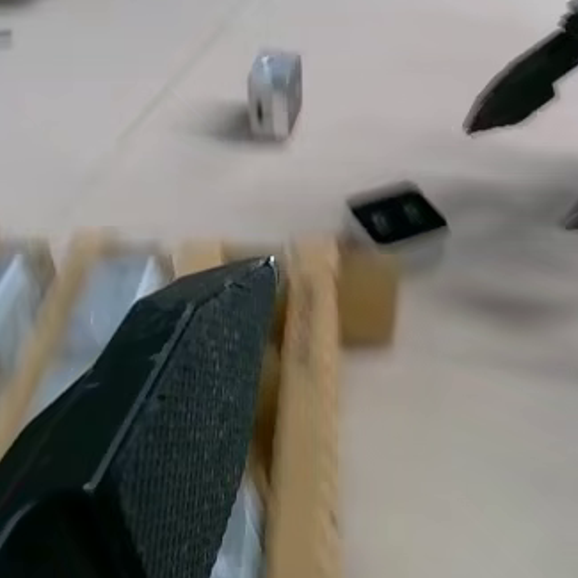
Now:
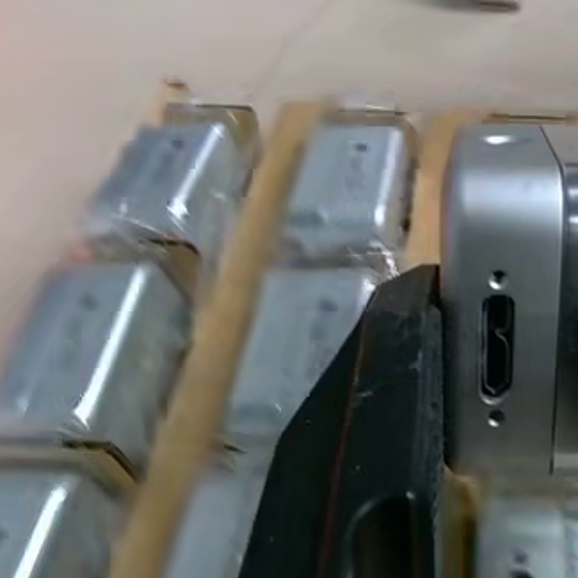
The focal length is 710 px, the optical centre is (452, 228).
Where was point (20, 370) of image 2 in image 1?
out of view
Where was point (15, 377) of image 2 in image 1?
out of view
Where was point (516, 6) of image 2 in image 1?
[286, 140]
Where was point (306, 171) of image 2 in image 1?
[83, 291]
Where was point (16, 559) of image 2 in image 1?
out of view
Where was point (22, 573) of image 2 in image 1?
out of view
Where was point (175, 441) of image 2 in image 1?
out of view
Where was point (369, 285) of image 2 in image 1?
hidden
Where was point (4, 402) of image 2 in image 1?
out of view
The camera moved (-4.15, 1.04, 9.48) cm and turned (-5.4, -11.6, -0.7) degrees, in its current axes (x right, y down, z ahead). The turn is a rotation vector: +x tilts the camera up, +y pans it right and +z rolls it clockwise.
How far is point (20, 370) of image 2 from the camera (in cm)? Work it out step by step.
In image 1: out of view, so can't triangulate
Depth by eye ≈ 13.3 cm
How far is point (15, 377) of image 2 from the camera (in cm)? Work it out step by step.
In image 1: out of view, so can't triangulate
Depth by eye ≈ 13.2 cm
